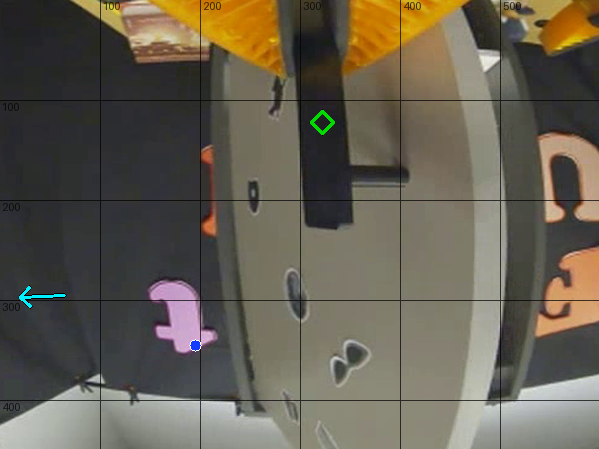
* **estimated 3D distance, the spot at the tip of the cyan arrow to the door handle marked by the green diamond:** 112.1 centimeters
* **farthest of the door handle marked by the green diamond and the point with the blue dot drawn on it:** the point with the blue dot drawn on it
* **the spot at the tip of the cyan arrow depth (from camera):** 87.0 centimeters
